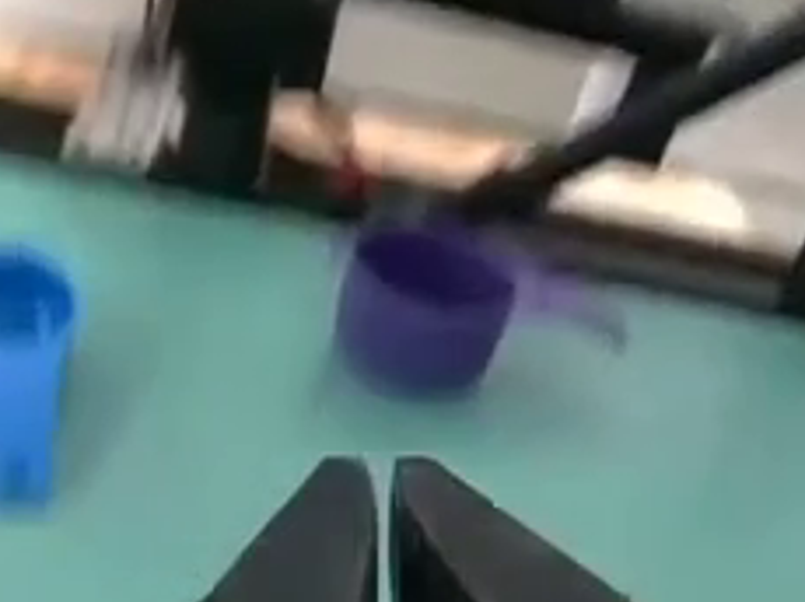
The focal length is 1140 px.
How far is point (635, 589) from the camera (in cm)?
45.3
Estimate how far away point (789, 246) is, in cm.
70.5
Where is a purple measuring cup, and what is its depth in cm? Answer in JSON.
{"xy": [435, 292], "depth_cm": 54.7}
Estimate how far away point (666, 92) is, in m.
0.596
